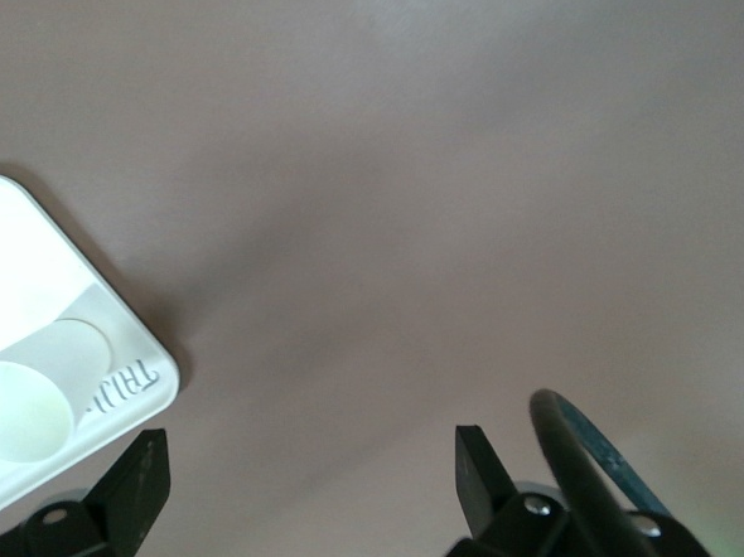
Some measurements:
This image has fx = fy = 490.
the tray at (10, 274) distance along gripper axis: 20 cm
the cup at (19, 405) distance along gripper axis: 14 cm
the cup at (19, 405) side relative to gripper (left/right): left
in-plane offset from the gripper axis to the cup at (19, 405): left by 19 cm and down by 5 cm
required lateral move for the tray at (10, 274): left
